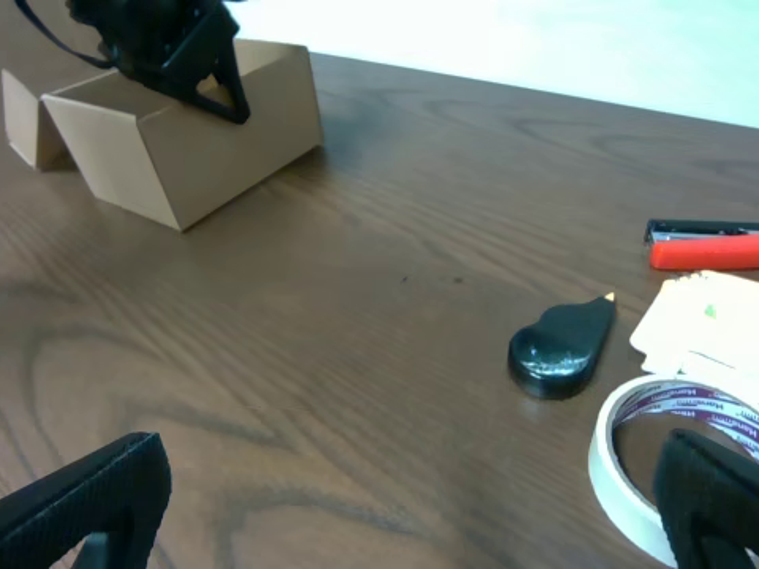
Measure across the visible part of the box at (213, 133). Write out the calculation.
Real span ≈ 22.5 cm
Edge pixels: (79, 167), (317, 108)
Apparent span = √((317 − 79)² + (167 − 108)²) = 245 px
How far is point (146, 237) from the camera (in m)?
0.434
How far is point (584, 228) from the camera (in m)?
0.405
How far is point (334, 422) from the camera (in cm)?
28.1
